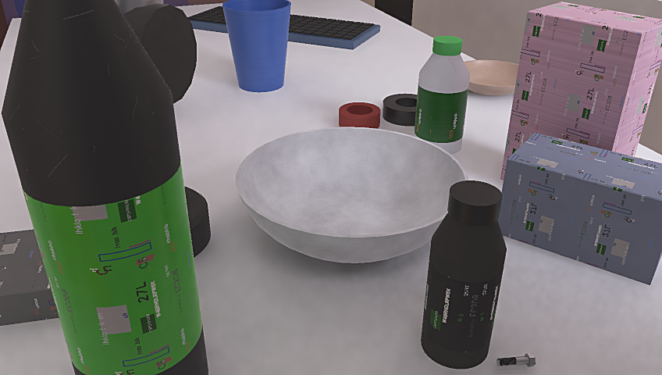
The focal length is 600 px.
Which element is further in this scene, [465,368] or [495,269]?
[465,368]

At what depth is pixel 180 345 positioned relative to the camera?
0.332 m

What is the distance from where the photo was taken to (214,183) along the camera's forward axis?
59.9 cm

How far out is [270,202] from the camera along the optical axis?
1.734 feet

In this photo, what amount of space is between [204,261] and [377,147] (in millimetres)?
203

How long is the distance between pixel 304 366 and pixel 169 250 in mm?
134

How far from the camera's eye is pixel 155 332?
31.4cm

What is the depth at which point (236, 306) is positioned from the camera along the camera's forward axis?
436mm

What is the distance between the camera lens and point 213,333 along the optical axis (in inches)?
16.21

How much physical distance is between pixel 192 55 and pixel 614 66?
337 mm

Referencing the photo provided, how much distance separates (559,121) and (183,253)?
37.3cm

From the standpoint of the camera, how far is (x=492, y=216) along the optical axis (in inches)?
13.34

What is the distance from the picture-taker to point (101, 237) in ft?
0.909

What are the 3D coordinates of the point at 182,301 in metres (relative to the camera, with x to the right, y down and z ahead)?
(-0.081, 0.062, 0.323)

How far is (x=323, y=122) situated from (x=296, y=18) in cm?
46.7

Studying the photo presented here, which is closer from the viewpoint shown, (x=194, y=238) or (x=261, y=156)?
(x=194, y=238)

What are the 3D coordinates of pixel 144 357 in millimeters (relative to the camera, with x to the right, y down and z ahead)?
(-100, 90, 317)

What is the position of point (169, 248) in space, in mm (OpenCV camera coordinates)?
(-82, 31, 302)

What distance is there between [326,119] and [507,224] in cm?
30.6

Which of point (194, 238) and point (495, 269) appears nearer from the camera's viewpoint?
point (495, 269)

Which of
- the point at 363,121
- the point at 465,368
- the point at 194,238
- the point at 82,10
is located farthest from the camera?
the point at 363,121

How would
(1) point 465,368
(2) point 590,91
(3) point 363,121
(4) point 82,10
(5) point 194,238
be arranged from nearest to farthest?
(4) point 82,10, (1) point 465,368, (5) point 194,238, (2) point 590,91, (3) point 363,121

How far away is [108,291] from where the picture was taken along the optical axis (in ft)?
0.958
